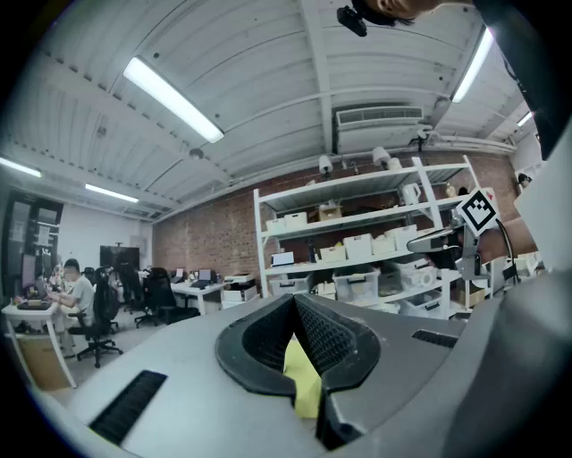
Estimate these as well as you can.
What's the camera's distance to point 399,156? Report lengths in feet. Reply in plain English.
Looks like 6 feet.
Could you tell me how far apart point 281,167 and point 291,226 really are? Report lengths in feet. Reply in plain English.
I get 4 feet.
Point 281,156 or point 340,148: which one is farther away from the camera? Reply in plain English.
Point 281,156.
